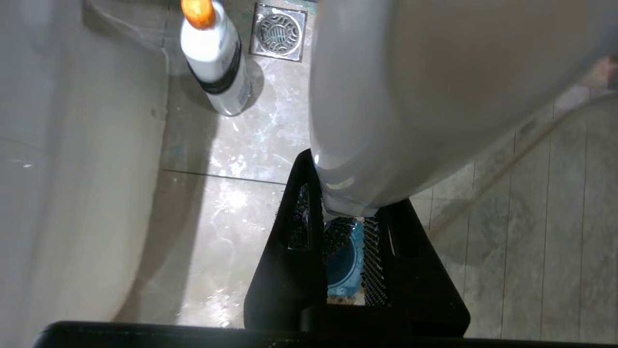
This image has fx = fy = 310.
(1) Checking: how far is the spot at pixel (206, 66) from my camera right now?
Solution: That's 37.5 cm.
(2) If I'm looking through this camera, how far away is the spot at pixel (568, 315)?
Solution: The depth is 62.3 cm.
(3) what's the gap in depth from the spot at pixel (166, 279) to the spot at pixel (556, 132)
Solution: 10.3 cm behind.
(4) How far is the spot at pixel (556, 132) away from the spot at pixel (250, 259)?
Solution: Around 67.6 cm, point to point.
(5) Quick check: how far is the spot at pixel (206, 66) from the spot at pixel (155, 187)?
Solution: Around 28.7 cm.
